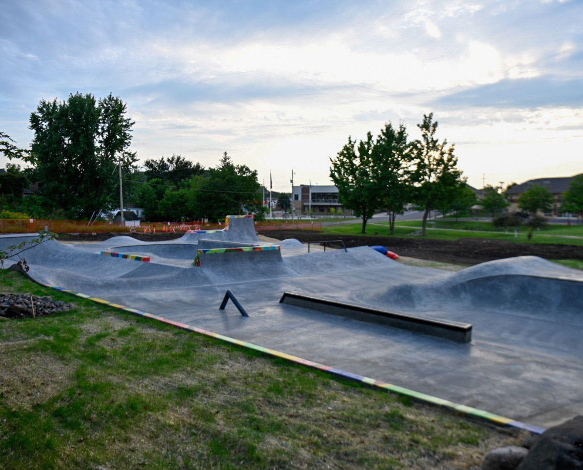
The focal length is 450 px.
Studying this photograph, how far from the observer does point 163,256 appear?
869 inches

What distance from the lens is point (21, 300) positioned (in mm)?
9852

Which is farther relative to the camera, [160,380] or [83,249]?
[83,249]

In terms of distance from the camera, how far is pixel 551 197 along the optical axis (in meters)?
59.3

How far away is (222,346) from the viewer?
24.8 ft

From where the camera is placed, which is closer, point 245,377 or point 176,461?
point 176,461

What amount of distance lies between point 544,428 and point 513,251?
25607 mm

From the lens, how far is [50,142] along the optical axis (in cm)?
4525

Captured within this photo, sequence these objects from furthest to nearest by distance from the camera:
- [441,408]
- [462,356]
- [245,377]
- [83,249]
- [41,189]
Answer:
[41,189], [83,249], [462,356], [245,377], [441,408]

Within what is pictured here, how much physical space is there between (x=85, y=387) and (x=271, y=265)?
11.2m

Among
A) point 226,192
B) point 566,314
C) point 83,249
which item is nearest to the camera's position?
point 566,314

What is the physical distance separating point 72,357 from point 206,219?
5340cm

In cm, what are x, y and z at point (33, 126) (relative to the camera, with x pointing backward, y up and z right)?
(-4719, 1150, -2728)

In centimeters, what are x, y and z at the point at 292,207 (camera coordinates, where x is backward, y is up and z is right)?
(-6581, 408, 19)

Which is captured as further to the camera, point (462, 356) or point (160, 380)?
point (462, 356)

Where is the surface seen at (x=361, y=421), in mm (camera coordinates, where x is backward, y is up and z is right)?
(-4770, -1991, 745)

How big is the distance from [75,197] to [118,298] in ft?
135

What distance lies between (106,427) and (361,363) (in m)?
3.70

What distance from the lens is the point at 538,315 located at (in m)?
10.2

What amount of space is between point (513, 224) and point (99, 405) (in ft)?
150

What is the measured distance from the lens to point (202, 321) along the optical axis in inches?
371

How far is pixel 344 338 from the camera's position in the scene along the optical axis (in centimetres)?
823

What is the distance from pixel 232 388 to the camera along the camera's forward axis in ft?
18.7
